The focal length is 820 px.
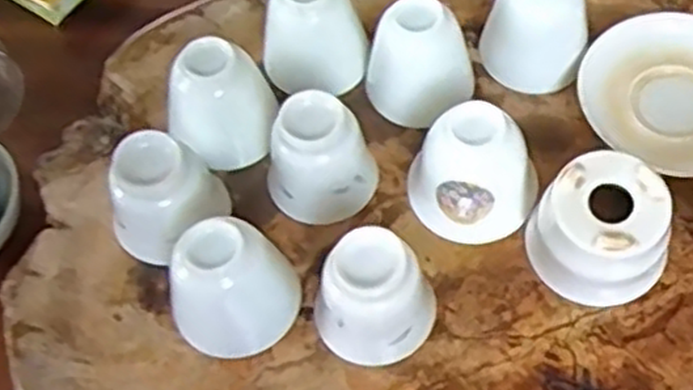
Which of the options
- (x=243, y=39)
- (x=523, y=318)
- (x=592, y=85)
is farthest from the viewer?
(x=243, y=39)

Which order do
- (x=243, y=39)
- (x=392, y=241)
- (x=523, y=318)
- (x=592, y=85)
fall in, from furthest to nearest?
1. (x=243, y=39)
2. (x=592, y=85)
3. (x=523, y=318)
4. (x=392, y=241)

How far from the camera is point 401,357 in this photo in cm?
34.5

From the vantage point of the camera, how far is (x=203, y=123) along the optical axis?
38.3 cm

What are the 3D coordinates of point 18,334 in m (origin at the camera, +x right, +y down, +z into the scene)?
(-0.138, 0.059, 0.360)

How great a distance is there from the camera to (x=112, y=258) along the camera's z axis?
379 mm

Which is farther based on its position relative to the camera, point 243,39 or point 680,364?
point 243,39

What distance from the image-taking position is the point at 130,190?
1.145 feet

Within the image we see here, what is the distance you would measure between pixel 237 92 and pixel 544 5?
0.477 feet

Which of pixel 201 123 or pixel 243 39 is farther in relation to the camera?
pixel 243 39

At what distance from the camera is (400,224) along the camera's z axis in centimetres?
37.6

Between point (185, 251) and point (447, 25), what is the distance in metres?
0.15

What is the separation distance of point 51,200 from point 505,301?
0.21 m

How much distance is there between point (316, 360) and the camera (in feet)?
1.15

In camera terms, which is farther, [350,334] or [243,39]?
[243,39]

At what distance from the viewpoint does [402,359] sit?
1.133 feet

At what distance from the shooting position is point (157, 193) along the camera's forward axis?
0.34m

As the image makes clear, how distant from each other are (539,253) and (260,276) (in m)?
0.12

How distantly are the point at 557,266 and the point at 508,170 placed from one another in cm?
4.7

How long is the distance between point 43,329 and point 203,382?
7.4 cm

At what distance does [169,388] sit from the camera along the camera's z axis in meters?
0.35

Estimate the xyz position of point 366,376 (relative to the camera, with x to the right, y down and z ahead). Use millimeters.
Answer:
(9, 77, 344)

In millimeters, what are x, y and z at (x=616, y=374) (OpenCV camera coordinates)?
(114, 76, 335)
